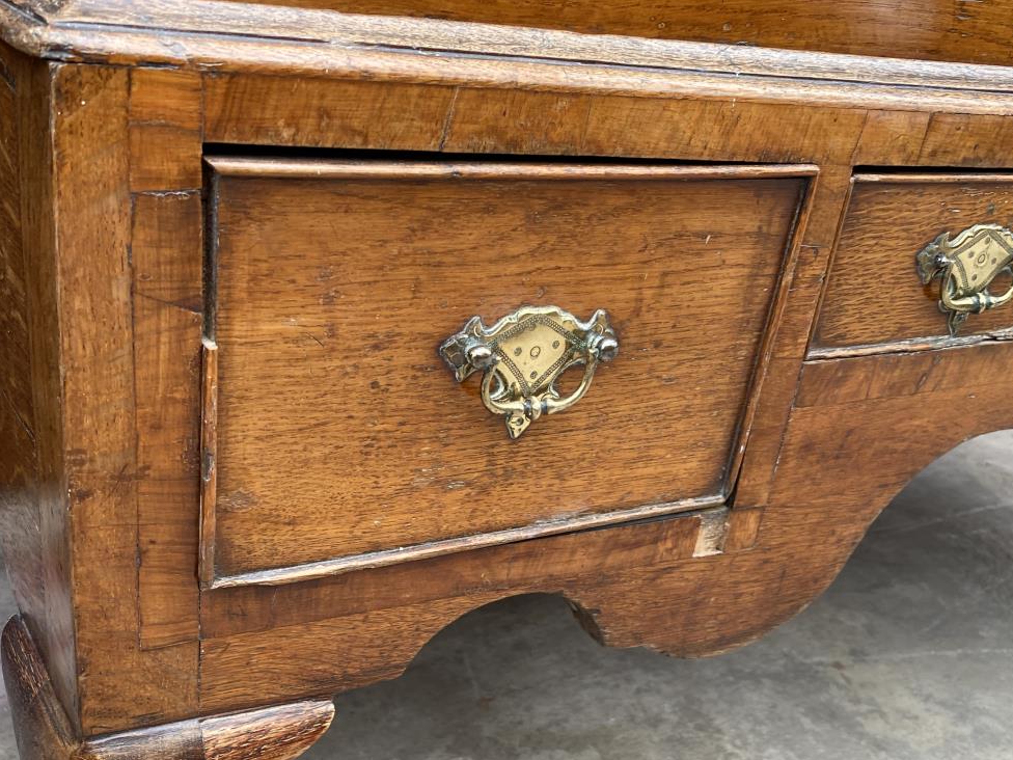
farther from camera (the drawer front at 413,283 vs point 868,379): point 868,379
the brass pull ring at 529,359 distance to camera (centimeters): 90
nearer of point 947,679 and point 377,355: point 377,355
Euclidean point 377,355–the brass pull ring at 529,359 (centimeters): 9
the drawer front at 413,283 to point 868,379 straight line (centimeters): 35
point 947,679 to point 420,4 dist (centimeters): 99
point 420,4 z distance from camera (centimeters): 81
